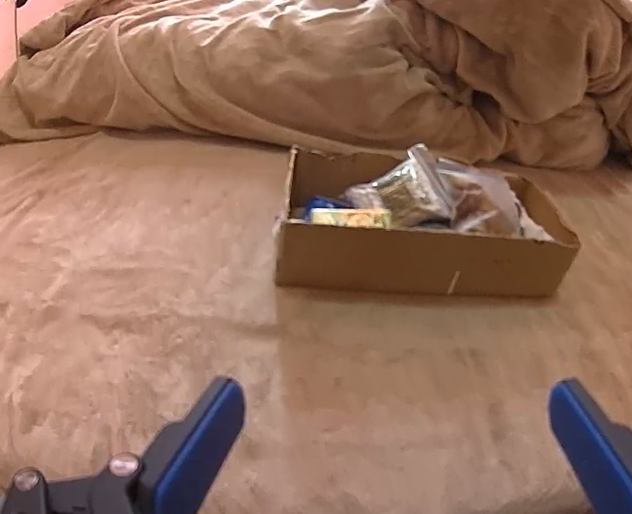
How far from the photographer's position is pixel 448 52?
496 millimetres

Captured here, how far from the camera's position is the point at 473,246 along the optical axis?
0.285 metres

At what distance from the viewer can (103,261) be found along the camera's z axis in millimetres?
337

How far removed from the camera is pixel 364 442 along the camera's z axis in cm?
23.2

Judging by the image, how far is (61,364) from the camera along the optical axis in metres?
0.252

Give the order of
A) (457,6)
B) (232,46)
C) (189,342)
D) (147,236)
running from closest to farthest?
(189,342) < (147,236) < (457,6) < (232,46)

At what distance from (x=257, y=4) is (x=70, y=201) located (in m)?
0.502

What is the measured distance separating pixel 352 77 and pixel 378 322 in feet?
1.090

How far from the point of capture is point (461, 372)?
0.268 metres

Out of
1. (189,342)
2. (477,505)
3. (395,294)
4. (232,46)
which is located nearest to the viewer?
(477,505)

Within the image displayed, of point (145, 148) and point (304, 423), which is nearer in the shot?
point (304, 423)

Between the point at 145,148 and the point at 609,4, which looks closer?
the point at 609,4

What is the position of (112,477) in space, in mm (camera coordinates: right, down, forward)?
(-49, 47, 71)

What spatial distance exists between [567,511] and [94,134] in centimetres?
78.5

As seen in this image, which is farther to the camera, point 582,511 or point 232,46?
point 232,46

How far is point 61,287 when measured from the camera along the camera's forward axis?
30.7 cm

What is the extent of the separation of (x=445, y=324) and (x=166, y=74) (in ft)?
1.676

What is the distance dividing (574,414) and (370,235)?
8.15 inches

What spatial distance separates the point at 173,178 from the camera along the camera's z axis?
18.17 inches

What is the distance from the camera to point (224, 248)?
354mm

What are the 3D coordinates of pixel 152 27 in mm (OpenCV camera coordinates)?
(-287, -371, 534)

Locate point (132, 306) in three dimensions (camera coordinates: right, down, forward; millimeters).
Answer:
(-151, 38, 297)

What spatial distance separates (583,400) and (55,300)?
0.371m
